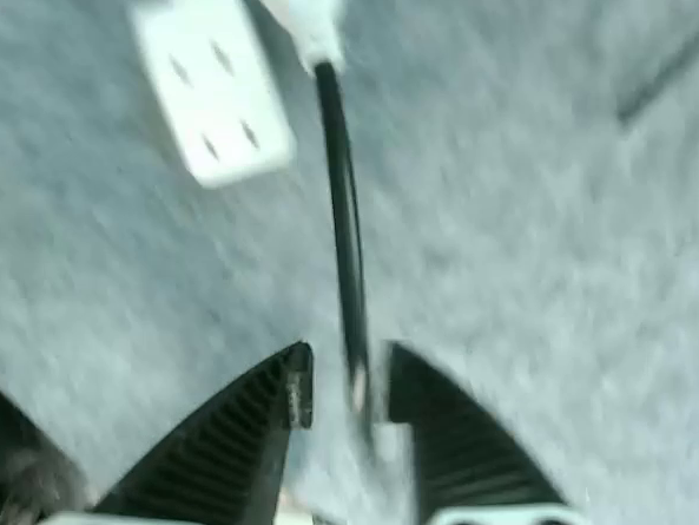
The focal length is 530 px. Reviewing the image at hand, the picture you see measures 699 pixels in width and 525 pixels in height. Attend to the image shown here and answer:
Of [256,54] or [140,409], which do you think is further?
[140,409]

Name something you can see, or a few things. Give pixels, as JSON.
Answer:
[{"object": "black cord", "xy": [340, 190]}]

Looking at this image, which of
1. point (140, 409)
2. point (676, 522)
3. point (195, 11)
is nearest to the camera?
point (195, 11)

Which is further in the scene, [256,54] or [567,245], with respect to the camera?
[567,245]

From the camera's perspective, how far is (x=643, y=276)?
0.600ft

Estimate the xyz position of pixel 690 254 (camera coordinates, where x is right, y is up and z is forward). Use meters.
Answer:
(0.116, 0.003, 0.180)

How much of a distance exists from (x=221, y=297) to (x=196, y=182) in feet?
0.14

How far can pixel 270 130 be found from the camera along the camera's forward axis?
0.486 ft

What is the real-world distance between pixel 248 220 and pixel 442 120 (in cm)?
7.0

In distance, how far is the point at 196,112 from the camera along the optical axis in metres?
0.15

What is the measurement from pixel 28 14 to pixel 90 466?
165mm

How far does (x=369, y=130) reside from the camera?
16.5 cm

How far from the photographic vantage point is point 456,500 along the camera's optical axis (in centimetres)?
8.1

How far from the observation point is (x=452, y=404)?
0.344 ft

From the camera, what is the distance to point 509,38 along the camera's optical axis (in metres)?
0.15

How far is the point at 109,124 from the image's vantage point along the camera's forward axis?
166mm

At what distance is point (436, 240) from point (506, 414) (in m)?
0.08

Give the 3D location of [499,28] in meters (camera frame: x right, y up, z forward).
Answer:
(0.044, 0.068, 0.154)
